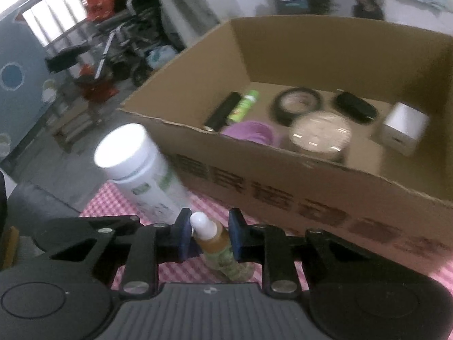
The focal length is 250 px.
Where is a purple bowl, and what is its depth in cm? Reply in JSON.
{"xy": [252, 131], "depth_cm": 29.3}
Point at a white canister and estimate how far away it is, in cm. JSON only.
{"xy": [141, 173], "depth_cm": 19.9}
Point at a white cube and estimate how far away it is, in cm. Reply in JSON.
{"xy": [402, 128], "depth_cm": 20.0}
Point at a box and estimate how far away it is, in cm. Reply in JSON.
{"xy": [331, 194], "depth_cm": 13.8}
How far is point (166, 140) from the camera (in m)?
0.22
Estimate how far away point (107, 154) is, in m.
0.20
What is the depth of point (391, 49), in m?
0.21
